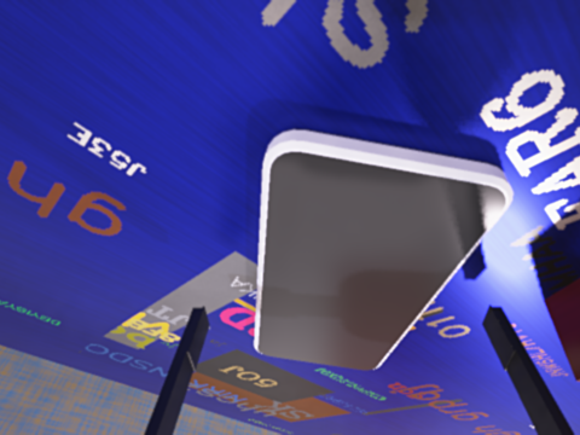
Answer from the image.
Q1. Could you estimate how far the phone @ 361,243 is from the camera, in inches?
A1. The depth is 4.4 in.

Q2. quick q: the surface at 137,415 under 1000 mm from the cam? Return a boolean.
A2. True

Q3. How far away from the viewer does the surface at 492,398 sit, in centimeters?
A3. Estimated at 22.1 cm.

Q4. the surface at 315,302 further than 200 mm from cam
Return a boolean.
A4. False

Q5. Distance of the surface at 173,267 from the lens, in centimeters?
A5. That's 15.4 cm.

